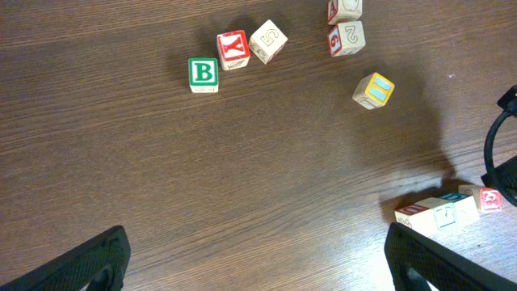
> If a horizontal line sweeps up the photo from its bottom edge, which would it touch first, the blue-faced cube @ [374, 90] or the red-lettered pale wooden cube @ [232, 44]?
The blue-faced cube.
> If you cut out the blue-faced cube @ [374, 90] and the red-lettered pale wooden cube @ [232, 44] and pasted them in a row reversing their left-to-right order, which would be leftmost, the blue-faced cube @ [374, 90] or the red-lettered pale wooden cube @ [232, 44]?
The blue-faced cube.
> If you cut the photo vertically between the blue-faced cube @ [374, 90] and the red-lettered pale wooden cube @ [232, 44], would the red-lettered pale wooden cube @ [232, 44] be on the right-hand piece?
No.
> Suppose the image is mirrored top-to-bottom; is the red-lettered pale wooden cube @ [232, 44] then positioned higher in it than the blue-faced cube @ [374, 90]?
No.
